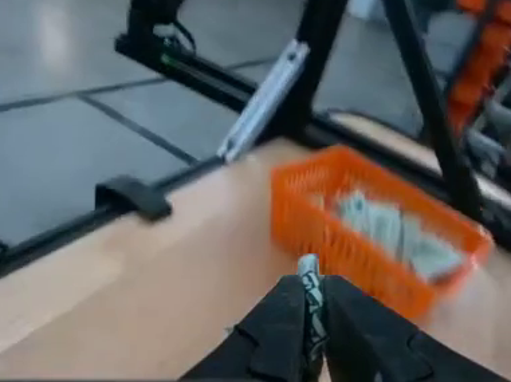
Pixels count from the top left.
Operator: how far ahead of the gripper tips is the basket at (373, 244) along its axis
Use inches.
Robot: The basket at (373, 244) is 6.6 in ahead.
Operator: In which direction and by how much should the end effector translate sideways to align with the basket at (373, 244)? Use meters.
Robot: Just about 0.059 m right.
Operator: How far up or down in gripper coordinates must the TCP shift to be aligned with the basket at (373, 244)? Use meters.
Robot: Shift 0.062 m down.
